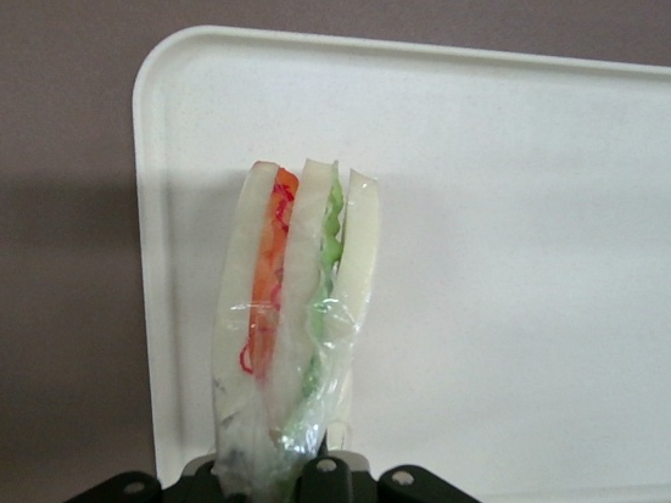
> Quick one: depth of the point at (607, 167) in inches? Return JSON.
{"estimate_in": 9.6}
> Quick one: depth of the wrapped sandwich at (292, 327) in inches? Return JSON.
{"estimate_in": 4.8}
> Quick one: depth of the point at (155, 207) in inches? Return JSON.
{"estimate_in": 8.8}
